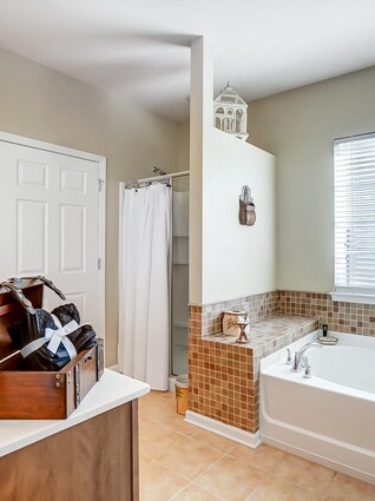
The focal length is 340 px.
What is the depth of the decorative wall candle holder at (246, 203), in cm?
282.8
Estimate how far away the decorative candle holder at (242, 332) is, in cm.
235.2
